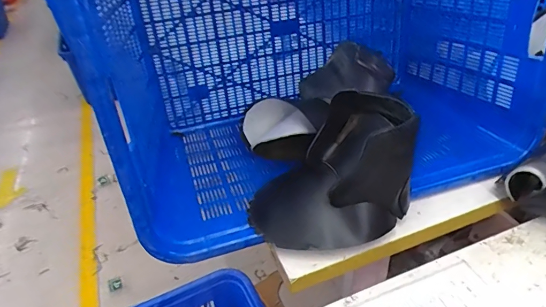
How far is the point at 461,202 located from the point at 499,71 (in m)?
0.282

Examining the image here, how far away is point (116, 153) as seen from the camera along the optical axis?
1.691 feet

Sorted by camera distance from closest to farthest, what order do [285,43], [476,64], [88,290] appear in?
[476,64] < [285,43] < [88,290]

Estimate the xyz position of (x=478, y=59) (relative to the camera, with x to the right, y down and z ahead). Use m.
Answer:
(0.429, -0.198, 0.832)

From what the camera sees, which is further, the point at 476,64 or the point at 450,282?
the point at 476,64

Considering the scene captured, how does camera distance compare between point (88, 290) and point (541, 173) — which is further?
point (88, 290)

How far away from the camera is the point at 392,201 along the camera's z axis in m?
0.637

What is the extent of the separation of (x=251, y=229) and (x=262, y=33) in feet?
1.537

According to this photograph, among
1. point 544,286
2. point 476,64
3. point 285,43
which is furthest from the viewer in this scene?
point 285,43

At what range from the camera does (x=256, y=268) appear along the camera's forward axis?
1.524 metres

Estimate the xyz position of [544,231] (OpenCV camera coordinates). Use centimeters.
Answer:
(44.1, 12.7, 64.6)

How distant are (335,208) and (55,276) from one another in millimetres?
1335

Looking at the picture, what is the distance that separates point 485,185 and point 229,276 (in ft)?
2.069

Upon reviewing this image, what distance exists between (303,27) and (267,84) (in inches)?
6.11

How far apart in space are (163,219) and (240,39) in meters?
0.460

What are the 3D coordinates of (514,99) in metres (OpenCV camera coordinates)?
(0.462, -0.103, 0.762)

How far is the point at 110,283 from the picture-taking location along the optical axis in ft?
4.719

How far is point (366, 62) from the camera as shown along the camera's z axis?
2.532 ft

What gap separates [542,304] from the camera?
545mm

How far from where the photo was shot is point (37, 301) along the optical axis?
1.440 m

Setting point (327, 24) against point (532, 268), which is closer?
point (532, 268)

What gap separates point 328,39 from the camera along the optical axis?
951 mm

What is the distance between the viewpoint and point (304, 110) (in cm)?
74.1
